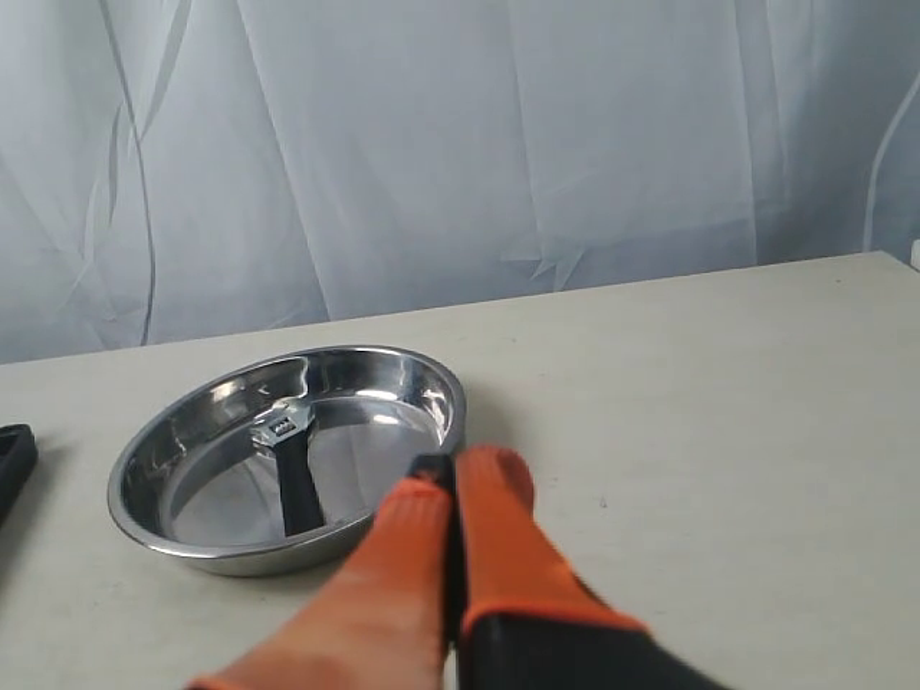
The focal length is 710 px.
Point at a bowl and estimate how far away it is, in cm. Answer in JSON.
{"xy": [158, 509], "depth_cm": 46.1}
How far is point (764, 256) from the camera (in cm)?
74.5
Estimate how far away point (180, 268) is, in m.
0.80
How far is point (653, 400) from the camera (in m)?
0.50
